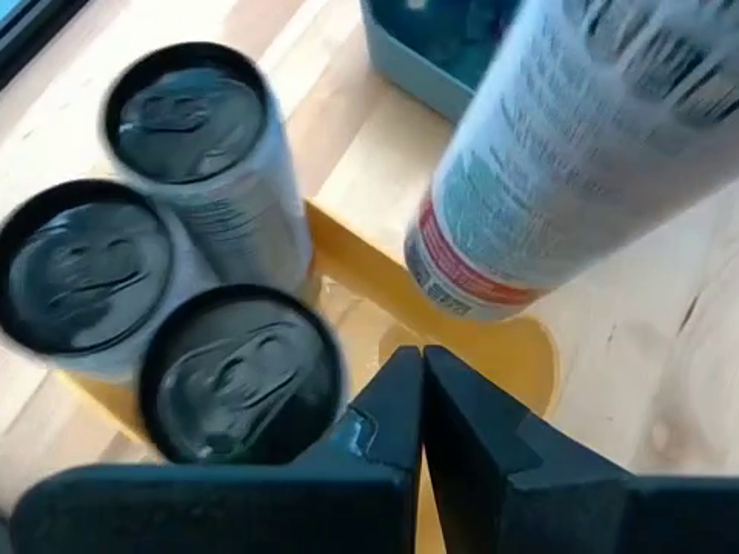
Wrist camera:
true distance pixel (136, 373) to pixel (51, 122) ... 30.0 cm
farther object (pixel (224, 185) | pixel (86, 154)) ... pixel (86, 154)
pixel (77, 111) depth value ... 34.7 cm
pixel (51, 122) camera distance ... 34.4 cm
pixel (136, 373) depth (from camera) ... 13.0 cm
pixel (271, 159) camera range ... 16.0 cm
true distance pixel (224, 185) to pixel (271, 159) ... 2.0 cm
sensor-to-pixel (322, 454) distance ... 6.1 cm
